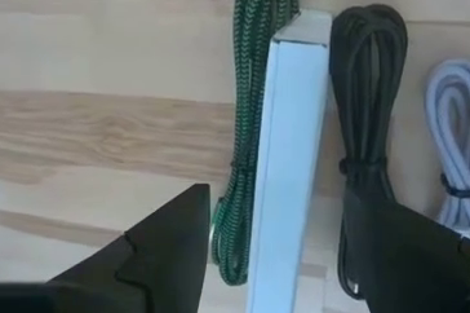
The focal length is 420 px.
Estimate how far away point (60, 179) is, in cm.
26.7
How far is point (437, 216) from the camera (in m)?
0.206
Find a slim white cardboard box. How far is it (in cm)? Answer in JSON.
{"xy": [298, 45], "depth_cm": 11.4}
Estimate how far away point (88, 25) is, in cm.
22.5
